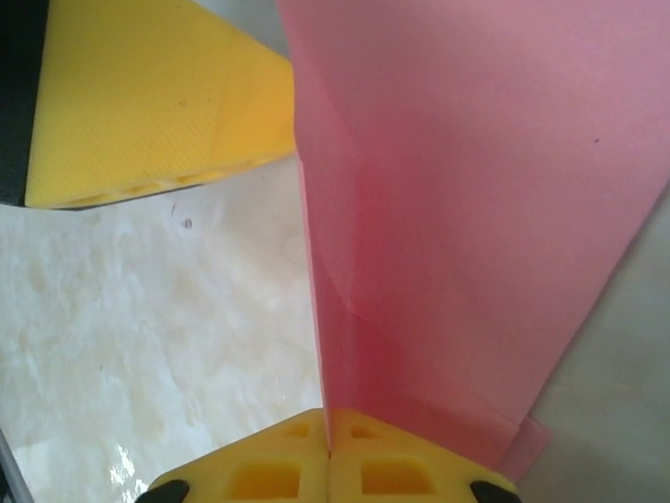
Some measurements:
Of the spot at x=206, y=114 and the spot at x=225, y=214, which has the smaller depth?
The spot at x=206, y=114.

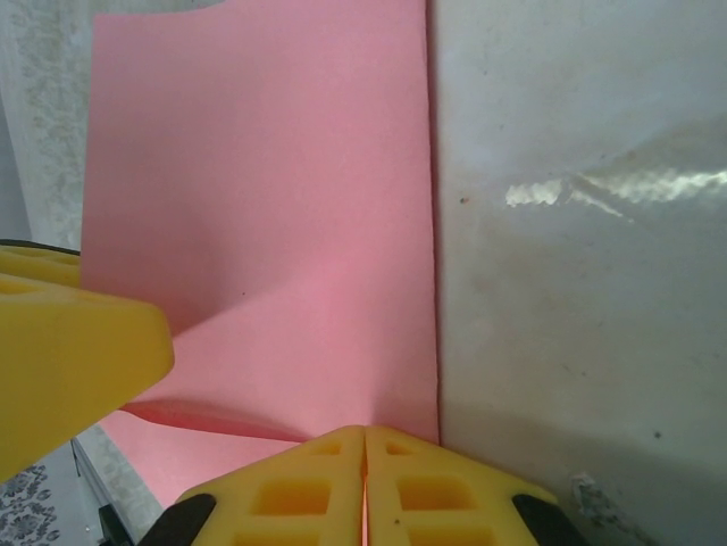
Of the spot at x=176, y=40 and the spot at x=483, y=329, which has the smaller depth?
The spot at x=483, y=329.

